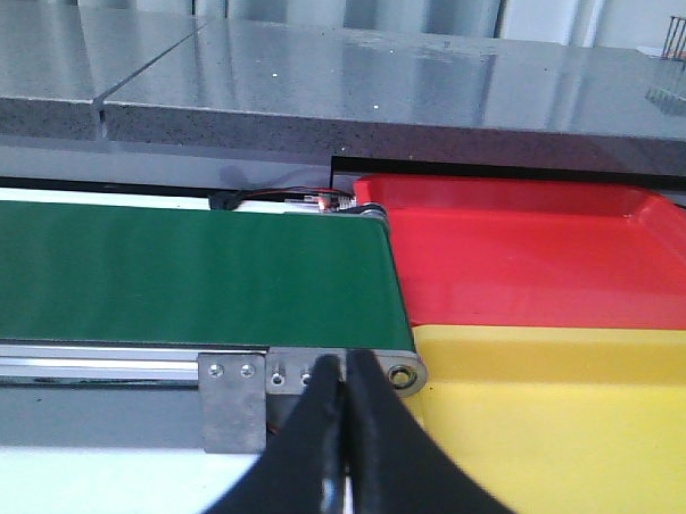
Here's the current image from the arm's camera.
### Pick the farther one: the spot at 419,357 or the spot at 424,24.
The spot at 424,24 is farther.

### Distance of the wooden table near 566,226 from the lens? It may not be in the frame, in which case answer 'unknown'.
unknown

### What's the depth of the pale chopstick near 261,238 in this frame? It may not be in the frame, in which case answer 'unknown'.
unknown

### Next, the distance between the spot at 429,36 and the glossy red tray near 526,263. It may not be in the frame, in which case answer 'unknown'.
Best guess: 0.65 m.

